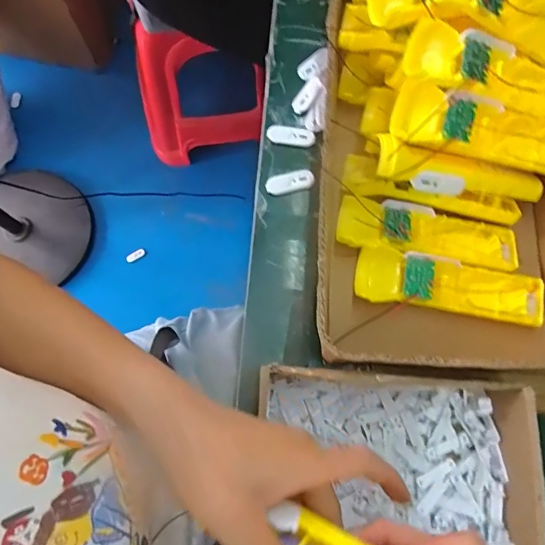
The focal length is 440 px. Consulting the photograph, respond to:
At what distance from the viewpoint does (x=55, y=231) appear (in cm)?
121.1

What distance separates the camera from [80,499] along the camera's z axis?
21.1 cm

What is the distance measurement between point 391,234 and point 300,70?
22.4 centimetres

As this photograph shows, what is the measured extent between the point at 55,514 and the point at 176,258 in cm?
104.5

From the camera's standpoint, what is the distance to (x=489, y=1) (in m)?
0.353

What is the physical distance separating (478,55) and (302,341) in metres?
0.286

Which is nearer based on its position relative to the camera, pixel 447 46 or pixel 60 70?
pixel 447 46

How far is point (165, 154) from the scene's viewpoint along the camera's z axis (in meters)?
1.245

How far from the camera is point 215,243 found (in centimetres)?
120.8

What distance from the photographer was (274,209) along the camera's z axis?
45.6 centimetres

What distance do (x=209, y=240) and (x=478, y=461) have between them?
0.932 m

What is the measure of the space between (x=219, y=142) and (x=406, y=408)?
0.975 meters

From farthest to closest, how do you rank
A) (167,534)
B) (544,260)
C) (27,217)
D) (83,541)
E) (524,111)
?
(27,217)
(544,260)
(524,111)
(167,534)
(83,541)

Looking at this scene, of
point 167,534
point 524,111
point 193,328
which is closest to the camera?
point 167,534

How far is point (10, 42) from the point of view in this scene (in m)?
1.391

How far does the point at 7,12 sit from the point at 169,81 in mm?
715

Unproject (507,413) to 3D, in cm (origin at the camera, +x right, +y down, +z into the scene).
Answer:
(19.0, 11.3, 35.5)

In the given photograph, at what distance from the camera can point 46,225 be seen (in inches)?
47.28

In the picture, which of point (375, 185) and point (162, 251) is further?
point (162, 251)

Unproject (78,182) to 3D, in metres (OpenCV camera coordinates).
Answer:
(-0.583, -0.271, 1.313)

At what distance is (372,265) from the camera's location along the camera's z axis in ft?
1.333

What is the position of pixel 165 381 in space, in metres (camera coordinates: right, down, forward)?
(-0.070, 0.072, 0.289)
